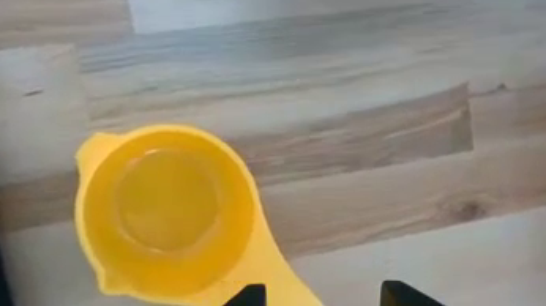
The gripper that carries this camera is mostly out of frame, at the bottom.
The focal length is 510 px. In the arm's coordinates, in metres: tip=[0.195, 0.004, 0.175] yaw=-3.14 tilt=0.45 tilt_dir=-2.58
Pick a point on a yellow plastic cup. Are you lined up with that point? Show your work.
Yellow plastic cup: pixel (182, 231)
Where the gripper would land: (171, 217)
Offset right in the image ≈ 0.005 m
Offset up in the image ≈ -0.007 m
Image right, in the arm's axes = (cos(yaw), sin(yaw)) = (cos(-3.14), sin(-3.14)) = (-1.000, -0.002)
Image up, in the arm's axes = (-sin(yaw), cos(yaw)) = (0.002, -1.000)
Move = offset right * image right + offset up * image up = 0.005 * (-1.000, -0.002) + (-0.007) * (0.002, -1.000) = (-0.005, 0.007) m
New position = tip + move = (0.195, 0.004) + (-0.005, 0.007) = (0.190, 0.011) m
Length of the move = sqrt((-0.005)^2 + 0.007^2) = 0.009 m
Lined up (within 0.02 m)? 0.009 < 0.02, so yes
